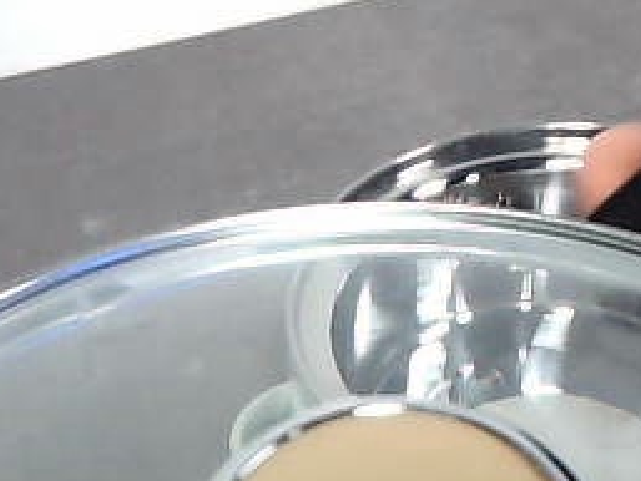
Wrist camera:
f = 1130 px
1. How far does the steamer at (440, 160) lie from the point of view of this shot?
1: 317 mm
2: 1383 mm
3: 518 mm
4: 847 mm
3: 518 mm
2. Determine whether the spot at (101, 439) is located at a distance greater than 400 mm from the camera.
1: No
2: Yes
1: No
3. Which of the spot at (599, 170) and the spot at (138, 447) is at the greater distance from the camera?
1: the spot at (138, 447)
2: the spot at (599, 170)
2: the spot at (599, 170)
4. Need depth of the spot at (228, 85) from the camera.
1: 2942 mm
2: 461 mm
3: 856 mm
4: 1587 mm
3: 856 mm
5. what is distance of the spot at (6, 352) to the camera
1: 192 mm
2: 45 mm
3: 22 mm
4: 93 mm
1: 192 mm
6. If I'm looking through this camera, how far away is the spot at (160, 270)?
1: 100 mm
2: 71 mm
3: 200 mm
4: 141 mm
3: 200 mm
